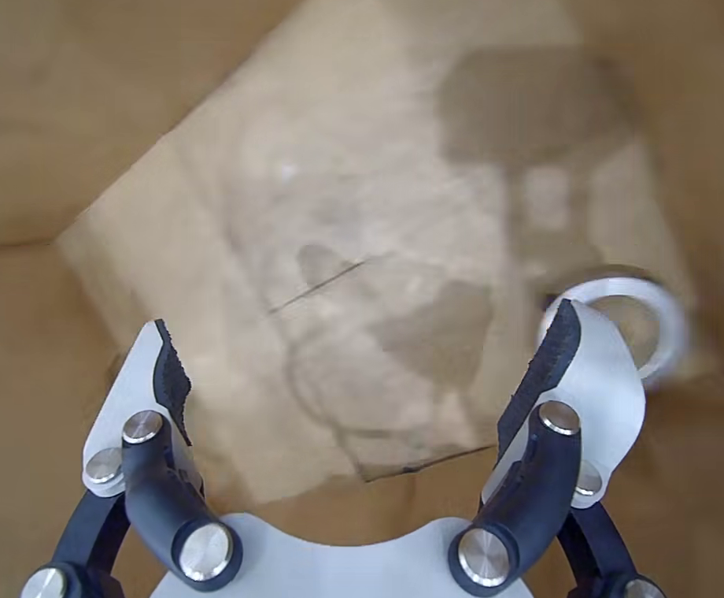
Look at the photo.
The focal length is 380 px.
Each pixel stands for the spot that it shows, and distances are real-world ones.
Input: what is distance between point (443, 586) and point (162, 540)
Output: 54 millimetres
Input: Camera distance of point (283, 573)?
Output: 70 millimetres
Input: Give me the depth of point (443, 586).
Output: 69 millimetres
